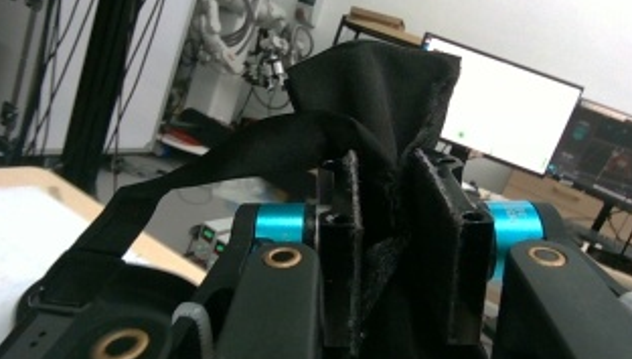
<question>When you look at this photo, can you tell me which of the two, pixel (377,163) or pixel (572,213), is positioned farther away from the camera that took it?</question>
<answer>Pixel (572,213)</answer>
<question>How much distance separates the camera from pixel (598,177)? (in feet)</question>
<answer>5.2 ft</answer>
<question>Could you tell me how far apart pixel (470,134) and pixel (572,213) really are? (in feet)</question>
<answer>3.2 ft</answer>
